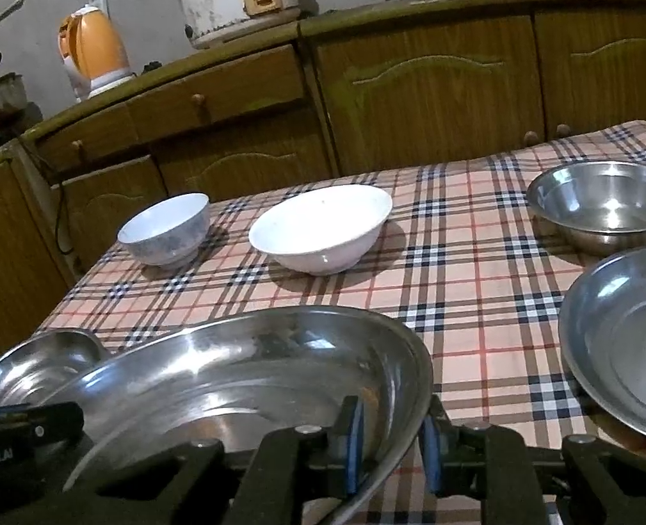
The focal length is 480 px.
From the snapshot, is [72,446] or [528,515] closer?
[528,515]

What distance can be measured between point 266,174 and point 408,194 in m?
0.39

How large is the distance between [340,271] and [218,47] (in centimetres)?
56.2

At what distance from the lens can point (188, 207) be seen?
631 millimetres

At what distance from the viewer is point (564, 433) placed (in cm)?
24.7

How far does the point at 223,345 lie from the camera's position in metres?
0.23

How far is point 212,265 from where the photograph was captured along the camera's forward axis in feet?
1.92

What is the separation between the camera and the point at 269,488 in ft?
0.23

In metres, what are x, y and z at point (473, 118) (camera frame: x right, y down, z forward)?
(0.248, -0.246, 0.753)

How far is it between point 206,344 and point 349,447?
0.15m

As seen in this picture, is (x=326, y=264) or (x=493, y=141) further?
(x=493, y=141)

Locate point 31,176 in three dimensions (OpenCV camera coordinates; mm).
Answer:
(-759, -230, 1056)

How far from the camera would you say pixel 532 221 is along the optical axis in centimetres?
47.2

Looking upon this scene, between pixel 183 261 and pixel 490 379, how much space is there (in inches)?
16.57

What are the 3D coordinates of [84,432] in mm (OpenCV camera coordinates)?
(-118, 79, 199)

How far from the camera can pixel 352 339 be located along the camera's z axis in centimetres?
19.7

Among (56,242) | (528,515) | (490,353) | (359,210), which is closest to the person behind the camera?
(528,515)

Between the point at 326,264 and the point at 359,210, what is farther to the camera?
the point at 359,210

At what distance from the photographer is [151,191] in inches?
39.10

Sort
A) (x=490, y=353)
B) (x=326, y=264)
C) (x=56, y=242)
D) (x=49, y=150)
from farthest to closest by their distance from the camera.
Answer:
1. (x=56, y=242)
2. (x=49, y=150)
3. (x=326, y=264)
4. (x=490, y=353)

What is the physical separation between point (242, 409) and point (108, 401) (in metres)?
0.07

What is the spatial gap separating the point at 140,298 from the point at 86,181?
2.032 feet

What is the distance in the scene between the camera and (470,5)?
0.65 m
